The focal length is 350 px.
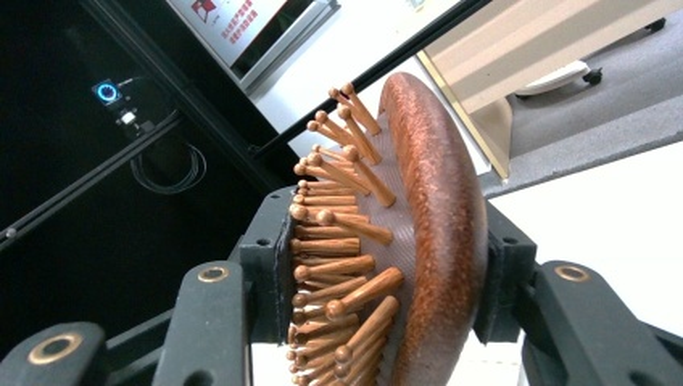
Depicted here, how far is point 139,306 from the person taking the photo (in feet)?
3.842

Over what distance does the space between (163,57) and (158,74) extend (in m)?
0.069

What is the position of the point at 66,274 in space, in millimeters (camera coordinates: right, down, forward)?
(-830, 248, 1053)

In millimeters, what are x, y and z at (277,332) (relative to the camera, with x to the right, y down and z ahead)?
(-15, 33, 83)

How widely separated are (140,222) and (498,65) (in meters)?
1.356

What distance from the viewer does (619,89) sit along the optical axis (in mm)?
1342

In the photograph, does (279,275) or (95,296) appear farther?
(95,296)

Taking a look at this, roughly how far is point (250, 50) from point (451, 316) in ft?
5.054

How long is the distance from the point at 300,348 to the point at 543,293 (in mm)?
57

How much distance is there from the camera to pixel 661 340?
0.211ft

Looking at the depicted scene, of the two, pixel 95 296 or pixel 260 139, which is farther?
pixel 260 139

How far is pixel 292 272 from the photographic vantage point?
90mm

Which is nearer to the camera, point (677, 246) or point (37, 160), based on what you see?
point (677, 246)

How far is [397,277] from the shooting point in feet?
0.265

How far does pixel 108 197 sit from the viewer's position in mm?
1194

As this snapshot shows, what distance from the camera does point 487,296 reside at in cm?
8.1

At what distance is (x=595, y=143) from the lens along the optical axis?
47.67 inches
